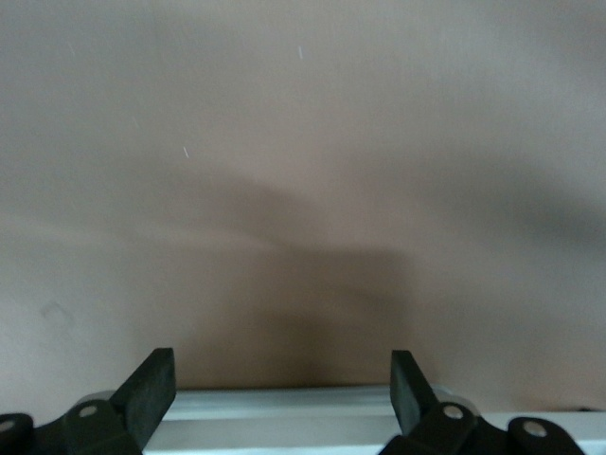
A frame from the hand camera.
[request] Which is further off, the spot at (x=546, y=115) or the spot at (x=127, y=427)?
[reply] spot at (x=546, y=115)
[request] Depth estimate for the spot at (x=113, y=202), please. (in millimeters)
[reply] 252
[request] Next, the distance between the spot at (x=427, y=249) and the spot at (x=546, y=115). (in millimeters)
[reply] 113
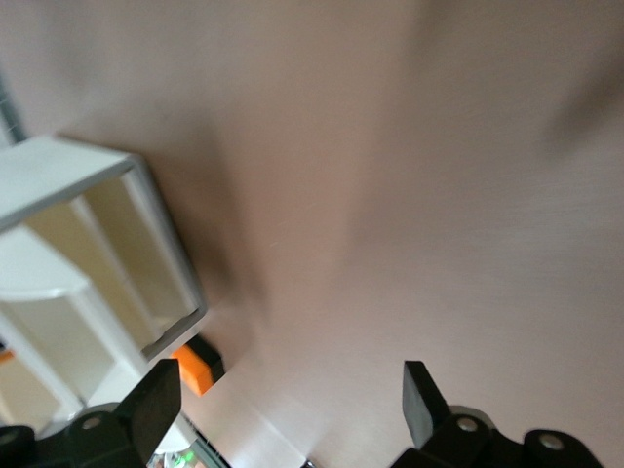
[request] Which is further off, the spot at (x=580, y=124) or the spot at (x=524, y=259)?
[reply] spot at (x=524, y=259)
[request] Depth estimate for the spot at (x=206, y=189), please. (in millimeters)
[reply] 416
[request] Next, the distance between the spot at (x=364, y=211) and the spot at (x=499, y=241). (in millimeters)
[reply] 95
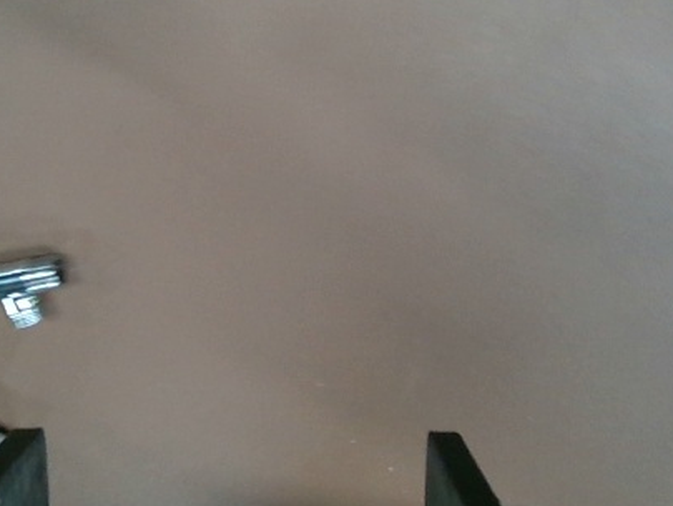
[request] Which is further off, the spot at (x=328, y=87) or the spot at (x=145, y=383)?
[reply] spot at (x=145, y=383)
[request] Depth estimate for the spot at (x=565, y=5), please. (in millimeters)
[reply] 301
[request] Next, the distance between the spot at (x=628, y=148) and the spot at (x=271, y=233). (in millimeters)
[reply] 188
